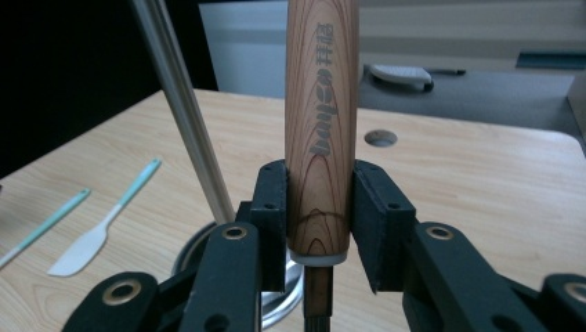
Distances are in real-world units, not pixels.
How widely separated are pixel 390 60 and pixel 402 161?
45.10 inches

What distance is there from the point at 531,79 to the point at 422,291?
225.0cm

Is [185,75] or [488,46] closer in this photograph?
[185,75]

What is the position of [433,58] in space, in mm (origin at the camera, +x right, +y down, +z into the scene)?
(615, -467, 1305)

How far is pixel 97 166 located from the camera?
493 millimetres

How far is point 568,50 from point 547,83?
0.785 metres

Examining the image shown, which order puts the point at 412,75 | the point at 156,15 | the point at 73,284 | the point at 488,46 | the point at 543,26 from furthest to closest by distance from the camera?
1. the point at 412,75
2. the point at 488,46
3. the point at 543,26
4. the point at 73,284
5. the point at 156,15

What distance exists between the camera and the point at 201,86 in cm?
170.0

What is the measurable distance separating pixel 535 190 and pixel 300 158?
367 mm

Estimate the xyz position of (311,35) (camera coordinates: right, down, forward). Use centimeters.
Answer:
(0.6, -4.0, 9.2)

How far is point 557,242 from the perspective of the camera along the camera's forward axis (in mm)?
284

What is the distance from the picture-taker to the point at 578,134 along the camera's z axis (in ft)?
4.317

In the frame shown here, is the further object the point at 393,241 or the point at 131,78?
the point at 131,78

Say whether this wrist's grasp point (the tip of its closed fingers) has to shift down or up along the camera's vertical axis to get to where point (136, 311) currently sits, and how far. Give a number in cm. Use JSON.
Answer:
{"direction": "down", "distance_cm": 1.8}

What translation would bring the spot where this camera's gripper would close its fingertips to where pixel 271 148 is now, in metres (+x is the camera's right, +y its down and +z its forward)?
(-0.041, -0.033, 0.361)

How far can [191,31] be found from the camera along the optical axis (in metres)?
1.526

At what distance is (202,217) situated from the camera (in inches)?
14.53

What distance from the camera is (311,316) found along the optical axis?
9.8 cm

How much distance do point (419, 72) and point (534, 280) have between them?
1758 mm

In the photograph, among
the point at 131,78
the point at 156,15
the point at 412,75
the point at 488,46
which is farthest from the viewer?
the point at 412,75

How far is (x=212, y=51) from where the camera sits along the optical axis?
1801mm

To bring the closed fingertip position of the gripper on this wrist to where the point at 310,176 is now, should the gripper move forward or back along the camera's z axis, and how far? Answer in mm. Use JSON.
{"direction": "back", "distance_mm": 18}

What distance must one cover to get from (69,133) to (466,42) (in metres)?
1.792

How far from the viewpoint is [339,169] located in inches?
3.75

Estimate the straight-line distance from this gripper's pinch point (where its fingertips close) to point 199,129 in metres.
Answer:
0.126

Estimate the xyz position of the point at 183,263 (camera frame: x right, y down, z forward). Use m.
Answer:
(-0.115, 0.103, 0.315)

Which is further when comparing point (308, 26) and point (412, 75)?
point (412, 75)
